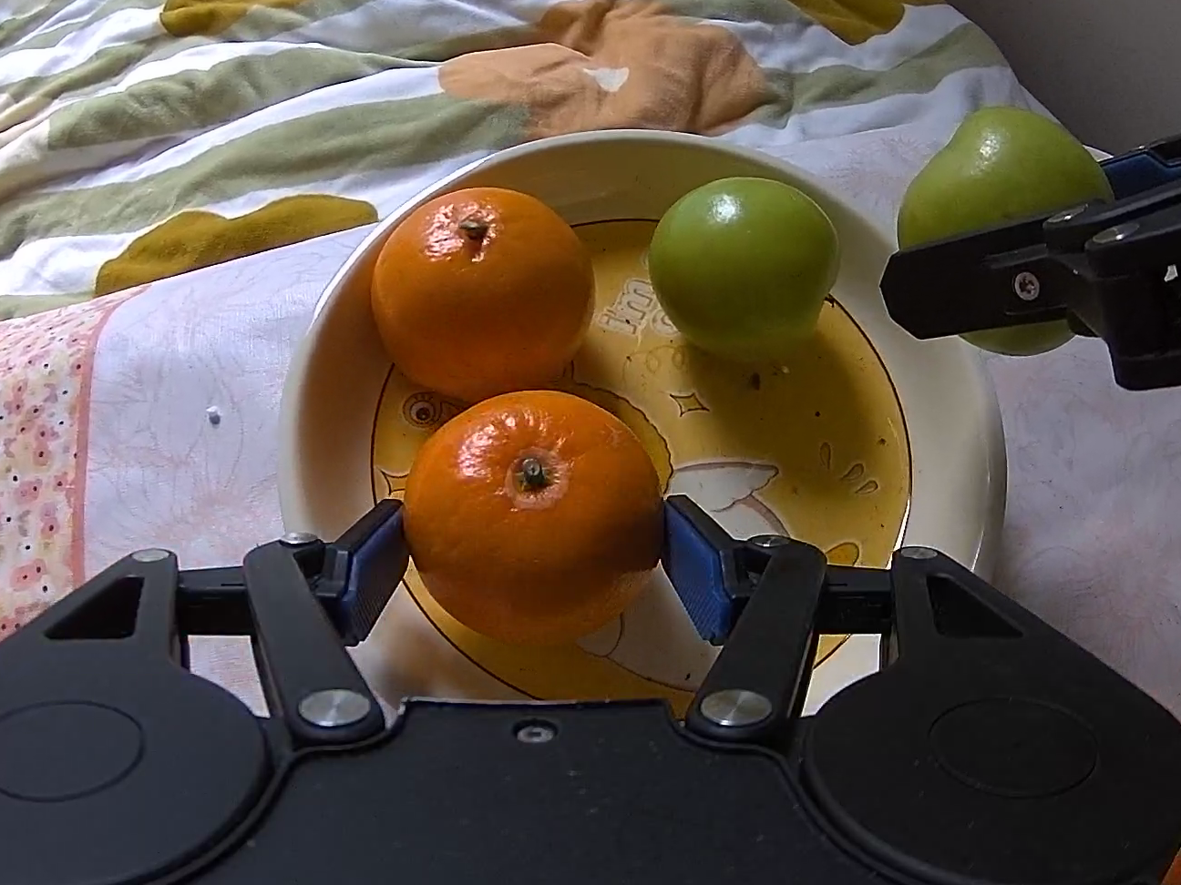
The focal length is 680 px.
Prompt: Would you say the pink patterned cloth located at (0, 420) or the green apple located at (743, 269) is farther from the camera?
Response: pink patterned cloth

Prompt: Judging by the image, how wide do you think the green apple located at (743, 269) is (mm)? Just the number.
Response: 52

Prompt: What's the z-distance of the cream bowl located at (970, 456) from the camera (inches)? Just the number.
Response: 6.4

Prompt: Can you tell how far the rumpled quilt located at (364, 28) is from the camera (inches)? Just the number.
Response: 23.9

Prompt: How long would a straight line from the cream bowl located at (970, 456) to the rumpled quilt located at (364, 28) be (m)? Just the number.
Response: 0.642

